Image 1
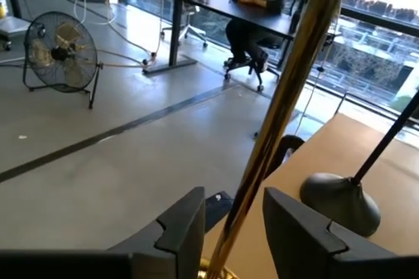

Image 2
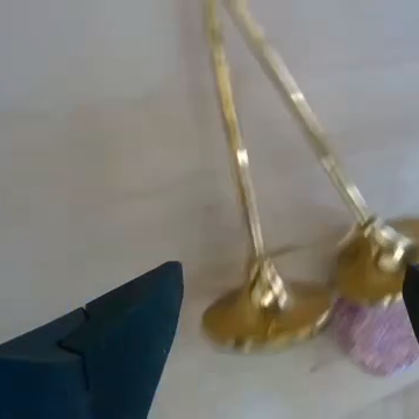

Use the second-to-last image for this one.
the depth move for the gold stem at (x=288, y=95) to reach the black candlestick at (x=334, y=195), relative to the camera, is farther
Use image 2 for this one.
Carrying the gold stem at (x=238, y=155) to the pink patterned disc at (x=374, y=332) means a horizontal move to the right in the frame.
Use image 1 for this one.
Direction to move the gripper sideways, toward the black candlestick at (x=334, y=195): right.
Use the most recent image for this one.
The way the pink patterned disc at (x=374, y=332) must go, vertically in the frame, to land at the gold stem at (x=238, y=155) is up.
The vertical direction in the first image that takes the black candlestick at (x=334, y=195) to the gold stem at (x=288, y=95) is up.
